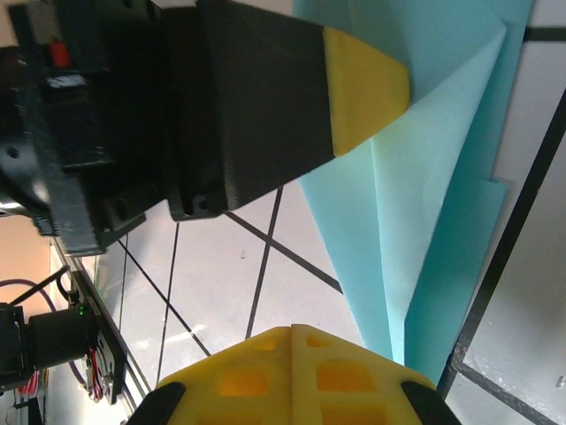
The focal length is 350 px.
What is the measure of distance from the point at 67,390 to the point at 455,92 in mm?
754

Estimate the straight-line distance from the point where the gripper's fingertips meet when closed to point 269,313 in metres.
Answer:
0.095

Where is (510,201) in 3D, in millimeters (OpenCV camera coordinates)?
(66, -4, 101)

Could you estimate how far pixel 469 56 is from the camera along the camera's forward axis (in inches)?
4.21

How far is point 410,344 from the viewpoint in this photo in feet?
0.414

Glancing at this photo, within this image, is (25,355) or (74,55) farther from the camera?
(25,355)

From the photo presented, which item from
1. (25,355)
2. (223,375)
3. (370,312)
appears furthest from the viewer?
(25,355)

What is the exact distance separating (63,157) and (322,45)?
0.070 m

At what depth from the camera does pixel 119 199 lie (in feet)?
0.311

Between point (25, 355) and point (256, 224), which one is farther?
point (25, 355)

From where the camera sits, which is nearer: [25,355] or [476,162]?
[476,162]

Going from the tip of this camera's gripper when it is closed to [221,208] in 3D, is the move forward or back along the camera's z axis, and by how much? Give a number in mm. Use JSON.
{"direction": "forward", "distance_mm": 18}

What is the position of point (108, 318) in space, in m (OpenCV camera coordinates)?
(-0.206, 0.120, 0.409)

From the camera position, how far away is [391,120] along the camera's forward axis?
11.3 cm

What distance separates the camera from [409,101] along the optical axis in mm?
122

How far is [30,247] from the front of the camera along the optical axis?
65.5 centimetres

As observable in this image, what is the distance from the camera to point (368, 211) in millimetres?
138

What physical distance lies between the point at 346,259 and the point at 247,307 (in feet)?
0.261

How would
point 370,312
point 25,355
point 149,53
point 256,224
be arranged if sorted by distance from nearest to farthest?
point 149,53
point 370,312
point 256,224
point 25,355

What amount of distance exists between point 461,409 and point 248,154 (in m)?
0.108

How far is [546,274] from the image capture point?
0.096 meters

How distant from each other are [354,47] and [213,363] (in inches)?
3.46

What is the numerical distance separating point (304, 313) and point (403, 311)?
53 millimetres

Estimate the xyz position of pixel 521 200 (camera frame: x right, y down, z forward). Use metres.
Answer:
(0.068, -0.004, 0.099)

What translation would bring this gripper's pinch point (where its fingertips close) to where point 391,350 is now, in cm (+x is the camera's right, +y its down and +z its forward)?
(3.9, 1.6, 3.9)

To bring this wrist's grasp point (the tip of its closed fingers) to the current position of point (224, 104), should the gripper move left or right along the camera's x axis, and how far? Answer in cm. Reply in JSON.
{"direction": "left", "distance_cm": 1.8}

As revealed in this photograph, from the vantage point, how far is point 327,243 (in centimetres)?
15.4
